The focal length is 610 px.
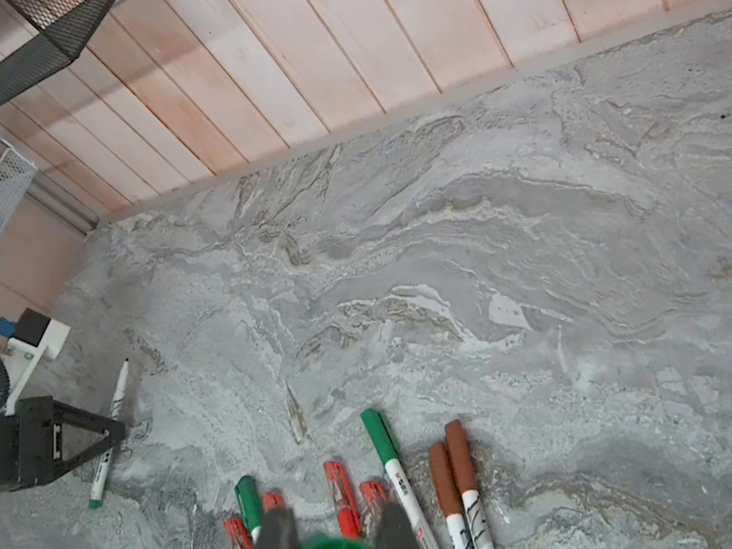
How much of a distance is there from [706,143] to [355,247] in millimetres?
284

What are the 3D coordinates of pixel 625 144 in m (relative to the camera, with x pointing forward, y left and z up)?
(0.443, -0.186, 0.091)

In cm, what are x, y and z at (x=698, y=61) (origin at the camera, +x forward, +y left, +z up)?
(44.0, -24.0, 14.7)

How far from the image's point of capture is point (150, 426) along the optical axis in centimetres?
59.4

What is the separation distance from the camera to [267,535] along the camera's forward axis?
0.09 meters

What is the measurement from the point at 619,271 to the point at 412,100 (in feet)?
1.03

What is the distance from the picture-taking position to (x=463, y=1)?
0.53 meters

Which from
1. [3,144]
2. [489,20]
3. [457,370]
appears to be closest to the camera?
[457,370]

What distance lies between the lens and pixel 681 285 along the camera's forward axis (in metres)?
0.38

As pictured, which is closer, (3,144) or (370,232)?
(370,232)

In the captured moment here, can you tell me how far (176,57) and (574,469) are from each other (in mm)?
554

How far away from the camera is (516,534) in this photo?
14.36 inches

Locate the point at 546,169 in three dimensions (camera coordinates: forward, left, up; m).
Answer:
(0.472, -0.138, 0.078)

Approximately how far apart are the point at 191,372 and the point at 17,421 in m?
0.15

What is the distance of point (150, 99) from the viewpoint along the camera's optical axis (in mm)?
718

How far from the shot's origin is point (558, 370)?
0.39 meters

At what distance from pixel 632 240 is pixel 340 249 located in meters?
0.25

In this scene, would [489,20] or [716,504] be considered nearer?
[716,504]

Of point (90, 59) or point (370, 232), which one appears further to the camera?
point (90, 59)

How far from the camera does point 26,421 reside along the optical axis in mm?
513

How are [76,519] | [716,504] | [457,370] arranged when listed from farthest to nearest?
[76,519] → [457,370] → [716,504]

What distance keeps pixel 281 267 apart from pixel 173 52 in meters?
0.27

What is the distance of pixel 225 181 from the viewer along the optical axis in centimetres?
77.9
